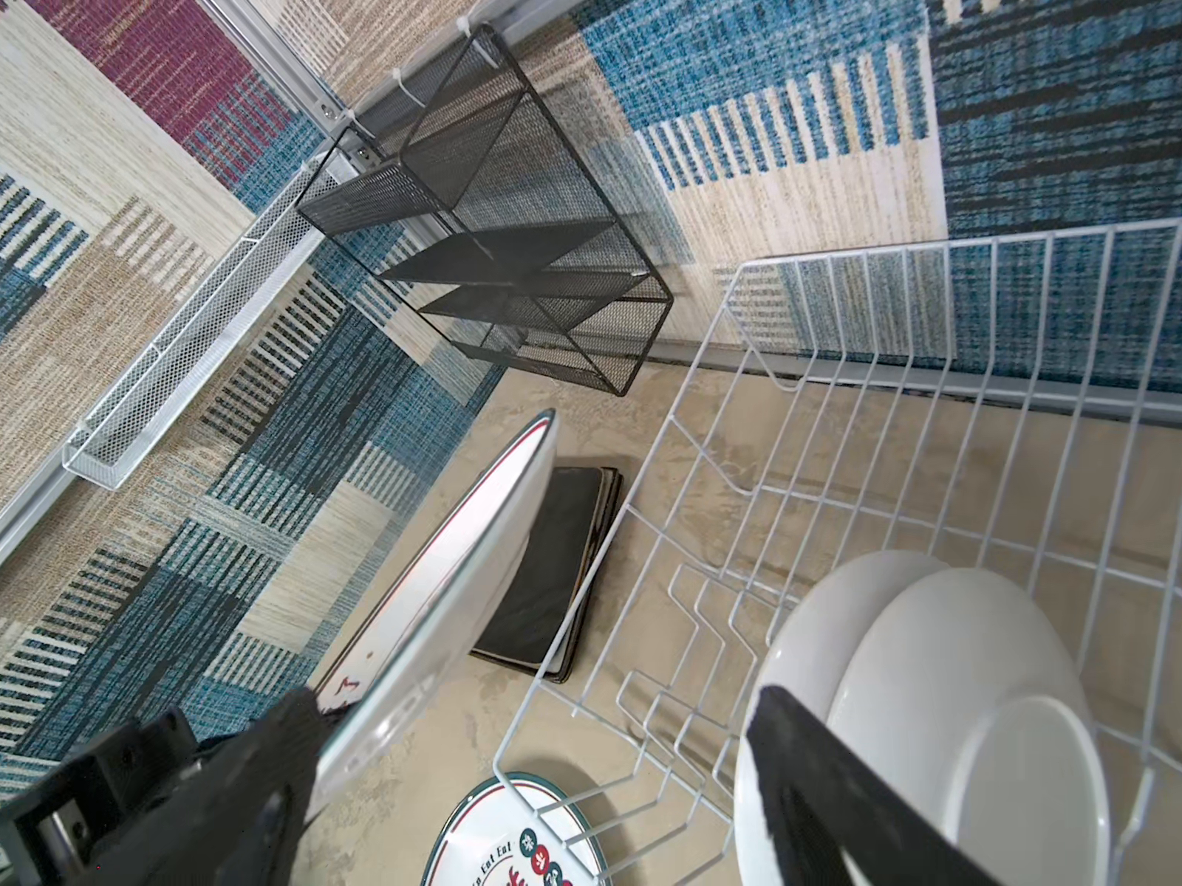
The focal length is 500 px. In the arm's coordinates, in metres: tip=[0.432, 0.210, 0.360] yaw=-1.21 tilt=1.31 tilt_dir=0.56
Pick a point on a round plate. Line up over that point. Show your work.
Round plate: pixel (493, 847)
Going straight down, the gripper lands at: (869, 879)
Gap right in the picture ≈ -0.284 m
Gap up in the picture ≈ 0.035 m
Picture right, in the arm's axes = (cos(yaw), sin(yaw)) = (cos(-1.21), sin(-1.21)) = (0.353, -0.936)
Picture up, in the arm's axes = (-sin(yaw), cos(yaw)) = (0.936, 0.353)
Move = gap right · picture right + gap up · picture up = -0.284 · (0.353, -0.936) + 0.035 · (0.936, 0.353) = (-0.067, 0.278) m
New position = tip + move = (0.432, 0.210) + (-0.067, 0.278) = (0.365, 0.488) m
Distance to move = √((-0.067)² + 0.278²) = 0.286 m
Lined up before the move (within 0.02 m)? 0.286 ≥ 0.02, so no
